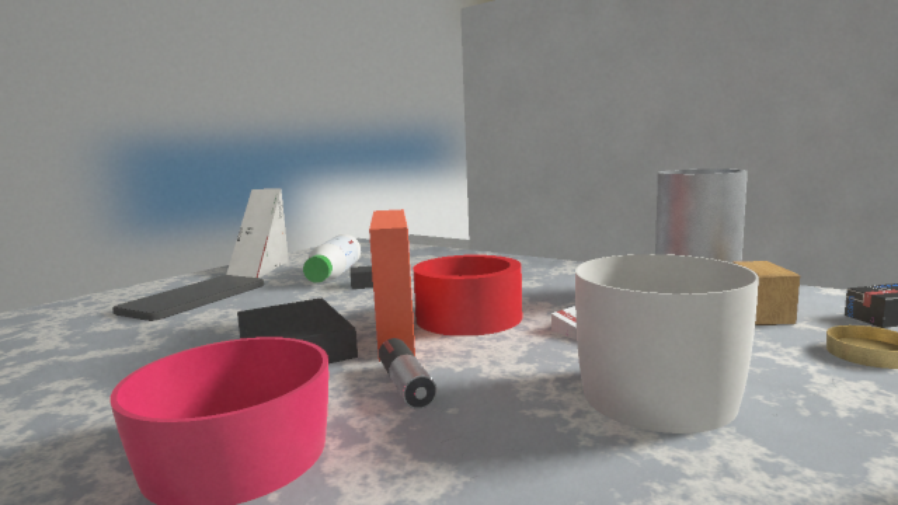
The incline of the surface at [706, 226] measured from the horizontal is 90 degrees.
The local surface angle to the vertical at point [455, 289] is 0 degrees.
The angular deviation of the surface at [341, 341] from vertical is 0 degrees.
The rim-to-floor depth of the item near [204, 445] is 4.2 cm.
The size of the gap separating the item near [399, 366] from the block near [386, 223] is 0.9 cm.
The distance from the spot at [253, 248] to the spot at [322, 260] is 14.5 cm.
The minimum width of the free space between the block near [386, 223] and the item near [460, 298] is 0.4 cm.
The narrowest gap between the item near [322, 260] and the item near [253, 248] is 7.3 cm.
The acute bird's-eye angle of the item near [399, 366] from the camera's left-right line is 71 degrees.
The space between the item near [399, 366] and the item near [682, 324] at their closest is 8.6 cm.
